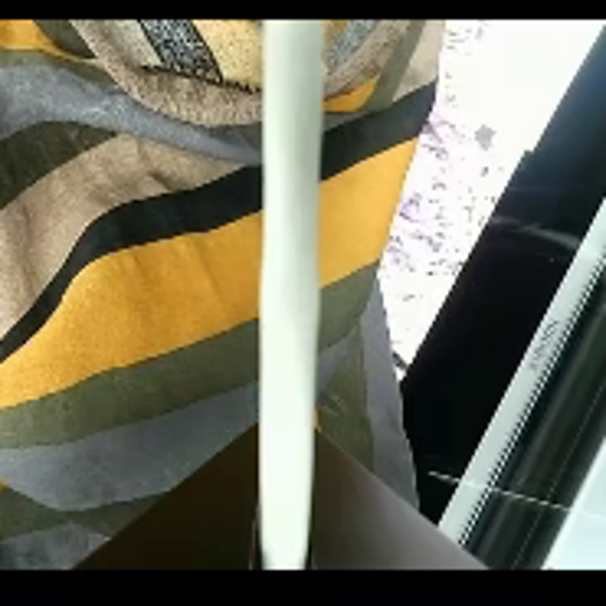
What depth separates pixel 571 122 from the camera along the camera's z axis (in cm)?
32.5

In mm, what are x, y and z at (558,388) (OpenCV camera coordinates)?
(100, 33, 311)

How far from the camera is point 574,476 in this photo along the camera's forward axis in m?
0.308

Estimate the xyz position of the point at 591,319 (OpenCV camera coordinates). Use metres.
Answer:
(0.114, 0.007, 0.317)

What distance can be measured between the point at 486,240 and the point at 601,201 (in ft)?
0.168

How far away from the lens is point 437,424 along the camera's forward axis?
11.89 inches

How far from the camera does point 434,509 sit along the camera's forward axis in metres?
0.297

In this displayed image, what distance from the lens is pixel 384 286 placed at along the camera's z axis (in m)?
0.305

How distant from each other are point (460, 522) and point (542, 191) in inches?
5.29

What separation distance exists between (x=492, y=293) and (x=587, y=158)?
0.070 metres

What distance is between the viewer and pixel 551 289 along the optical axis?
0.315 metres

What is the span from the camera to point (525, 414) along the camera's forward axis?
12.14 inches

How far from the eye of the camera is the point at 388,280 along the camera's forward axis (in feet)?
1.003

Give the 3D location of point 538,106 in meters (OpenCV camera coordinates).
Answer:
(0.096, -0.080, 0.324)

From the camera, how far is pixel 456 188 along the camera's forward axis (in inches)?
12.39

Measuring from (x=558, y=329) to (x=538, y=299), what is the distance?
14 mm

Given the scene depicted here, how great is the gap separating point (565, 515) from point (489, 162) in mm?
141

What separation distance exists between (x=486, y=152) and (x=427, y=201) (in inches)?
1.28
